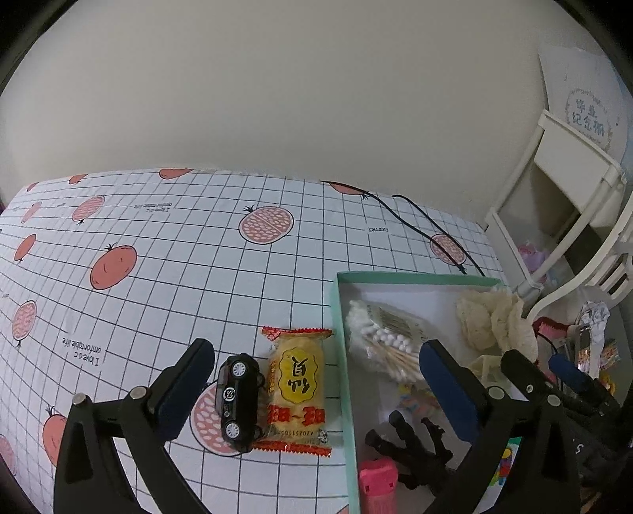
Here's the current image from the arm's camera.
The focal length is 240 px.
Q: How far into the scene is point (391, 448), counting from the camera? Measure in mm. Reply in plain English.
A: I'd estimate 137 millimeters.
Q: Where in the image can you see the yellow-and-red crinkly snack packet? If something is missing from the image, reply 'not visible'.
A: (297, 389)
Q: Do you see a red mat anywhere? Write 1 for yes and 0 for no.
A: 0
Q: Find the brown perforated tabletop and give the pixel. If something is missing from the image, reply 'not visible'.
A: not visible
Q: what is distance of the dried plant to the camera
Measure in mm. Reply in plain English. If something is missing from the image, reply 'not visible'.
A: not visible
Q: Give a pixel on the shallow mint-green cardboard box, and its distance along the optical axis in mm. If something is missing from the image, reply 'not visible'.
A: (342, 356), 175 millimeters
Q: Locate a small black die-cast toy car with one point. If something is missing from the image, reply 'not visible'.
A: (237, 399)
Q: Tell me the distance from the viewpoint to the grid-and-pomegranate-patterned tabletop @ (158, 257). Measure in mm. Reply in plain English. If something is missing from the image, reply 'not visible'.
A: Somewhere near 228 millimeters.
